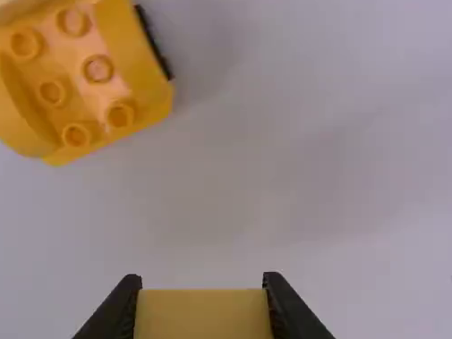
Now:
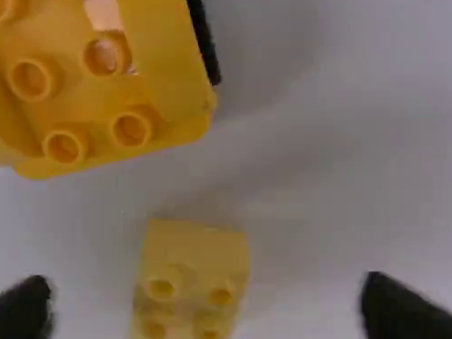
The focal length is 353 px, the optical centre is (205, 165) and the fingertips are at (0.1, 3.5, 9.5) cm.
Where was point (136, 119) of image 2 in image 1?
[121, 109]
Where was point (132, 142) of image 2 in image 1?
[121, 125]
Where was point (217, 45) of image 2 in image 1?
[169, 55]
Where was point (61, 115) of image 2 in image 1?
[72, 114]
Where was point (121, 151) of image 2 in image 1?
[115, 132]
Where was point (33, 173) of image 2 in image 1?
[57, 159]
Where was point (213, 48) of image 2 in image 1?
[167, 57]
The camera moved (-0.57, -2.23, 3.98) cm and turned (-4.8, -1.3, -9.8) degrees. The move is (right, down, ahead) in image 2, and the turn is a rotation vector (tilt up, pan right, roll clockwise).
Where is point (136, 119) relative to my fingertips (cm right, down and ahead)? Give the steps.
Match in image 1: (121, 109)
Lens distortion: small
With the camera's turn undone = (121, 109) rotated by (4.8, 1.3, 9.8) degrees = (141, 66)
Parallax in y = 66 − 119 = -53 px
Pixels from centre = 66 − 165 = -99 px
Depth = (focal length × move down − pixels from centre × move ahead) ÷ parallax = (353 × (-2.23) − (-99) × 3.98) ÷ (-53) = (-787.19 − (-394.02)) ÷ (-53) = -393.17 ÷ (-53) = 7.4 cm
Right of the camera = (x − centre x) × depth ÷ focal length = (136 − 205) × 7.4 ÷ 353 = -1.4 cm
Down from the camera = (y − centre y) × depth ÷ focal length = (119 − 165) × 7.4 ÷ 353 = -1.0 cm
Offset = (right, down, depth) − fingertips = (-1.4, -1.0, 7.4) − (0.1, 3.5, 9.5) = (-1.5, -4.5, -2.1) cm
Between the fingers? no
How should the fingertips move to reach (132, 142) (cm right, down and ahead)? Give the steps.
Match in image 1: (121, 125)
Lens distortion: small
With the camera's turn undone = (121, 125) rotated by (4.8, 1.3, 9.8) degrees = (139, 82)
Parallax in y = 82 − 142 = -60 px
Pixels from centre = 82 − 165 = -83 px
Depth = (focal length × move down − pixels from centre × move ahead) ÷ parallax = (353 × (-2.23) − (-83) × 3.98) ÷ (-60) = (-787.19 − (-330.34)) ÷ (-60) = -456.85 ÷ (-60) = 7.6 cm
Right of the camera = (x − centre x) × depth ÷ focal length = (132 − 205) × 7.6 ÷ 353 = -1.6 cm
Down from the camera = (y − centre y) × depth ÷ focal length = (142 − 165) × 7.6 ÷ 353 = -0.5 cm
Offset = (right, down, depth) − fingertips = (-1.6, -0.5, 7.6) − (0.1, 3.5, 9.5) = (-1.7, -4.0, -1.9) cm
Between the fingers? no
